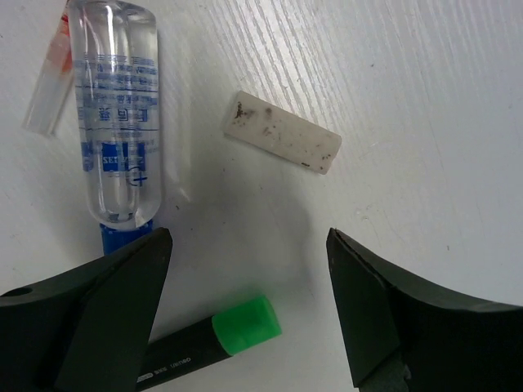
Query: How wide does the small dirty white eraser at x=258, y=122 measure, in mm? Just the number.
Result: 20
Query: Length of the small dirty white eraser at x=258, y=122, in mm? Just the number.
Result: 54
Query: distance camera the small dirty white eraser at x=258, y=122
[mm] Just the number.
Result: 149
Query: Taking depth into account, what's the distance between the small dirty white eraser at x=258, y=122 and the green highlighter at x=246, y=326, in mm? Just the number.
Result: 109
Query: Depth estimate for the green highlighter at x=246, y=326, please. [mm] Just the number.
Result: 177
